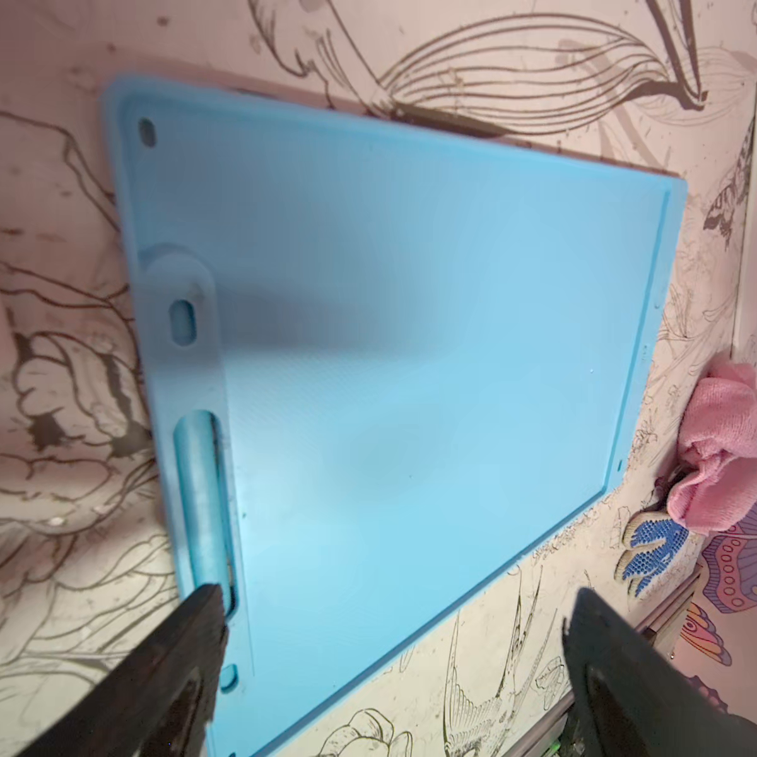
Prompt: The stylus at pixel column 202, row 498 within 4 cm of the fingers' ends?
Response: nope

